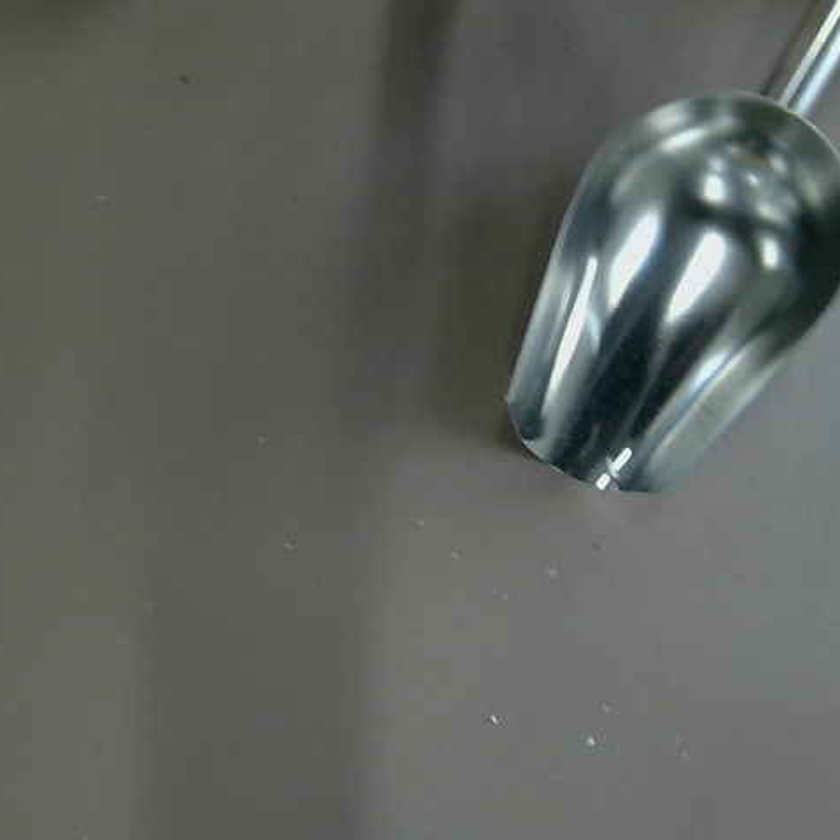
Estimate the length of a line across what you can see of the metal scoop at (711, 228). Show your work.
Physical size ≈ 18.2 cm
Edges: (607, 489), (776, 67)
Apparent size = √((776 - 607)² + (489 - 67)²) = 455 px
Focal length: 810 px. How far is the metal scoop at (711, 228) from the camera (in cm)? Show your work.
Distance = focal length × physical size / apparent size = 810 × 18.2 / 455 = 32.4 cm
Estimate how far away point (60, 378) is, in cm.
32.6
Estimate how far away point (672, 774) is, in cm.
32.3
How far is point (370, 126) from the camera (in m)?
0.324
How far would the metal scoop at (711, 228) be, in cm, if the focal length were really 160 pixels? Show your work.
Distance = focal length × physical size / apparent size = 160 × 18.2 / 455 = 6.4 cm
